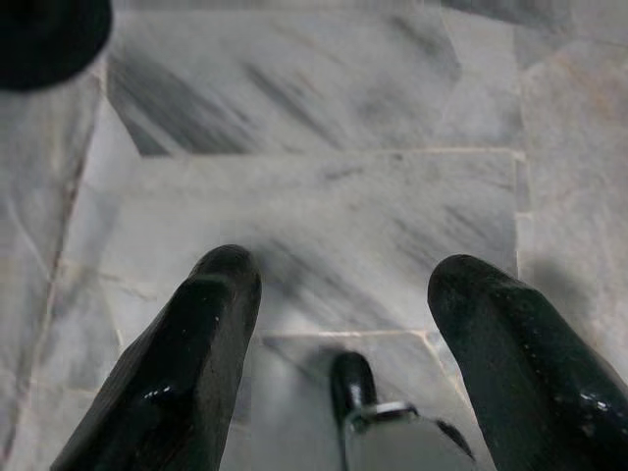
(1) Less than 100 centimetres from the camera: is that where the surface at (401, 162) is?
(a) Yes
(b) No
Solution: a
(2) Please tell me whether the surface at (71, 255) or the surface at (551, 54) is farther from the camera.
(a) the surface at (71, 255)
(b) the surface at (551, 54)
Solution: b
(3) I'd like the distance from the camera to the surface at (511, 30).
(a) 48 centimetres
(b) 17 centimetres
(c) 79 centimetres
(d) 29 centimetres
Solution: c
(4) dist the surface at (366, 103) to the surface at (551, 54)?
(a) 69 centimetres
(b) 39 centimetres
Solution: b
